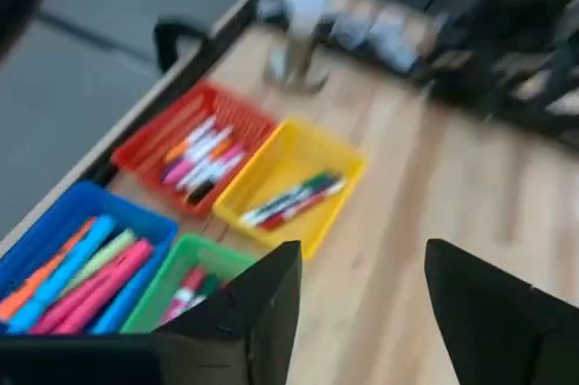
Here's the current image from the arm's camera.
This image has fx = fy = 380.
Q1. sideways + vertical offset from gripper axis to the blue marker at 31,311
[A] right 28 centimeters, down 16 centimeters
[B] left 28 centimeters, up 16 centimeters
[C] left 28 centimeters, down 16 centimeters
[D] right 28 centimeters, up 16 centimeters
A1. [C] left 28 centimeters, down 16 centimeters

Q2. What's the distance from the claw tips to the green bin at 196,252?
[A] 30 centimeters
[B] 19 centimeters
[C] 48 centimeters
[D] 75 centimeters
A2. [A] 30 centimeters

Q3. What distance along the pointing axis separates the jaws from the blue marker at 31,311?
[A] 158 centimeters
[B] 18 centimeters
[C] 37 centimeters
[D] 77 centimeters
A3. [B] 18 centimeters

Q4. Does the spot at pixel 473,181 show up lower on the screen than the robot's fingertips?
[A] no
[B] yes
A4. [A] no

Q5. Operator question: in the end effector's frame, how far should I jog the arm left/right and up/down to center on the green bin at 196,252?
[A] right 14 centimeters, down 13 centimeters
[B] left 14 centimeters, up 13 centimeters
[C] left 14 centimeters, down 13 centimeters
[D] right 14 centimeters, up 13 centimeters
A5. [C] left 14 centimeters, down 13 centimeters

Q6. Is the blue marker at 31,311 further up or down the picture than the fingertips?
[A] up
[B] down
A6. [B] down

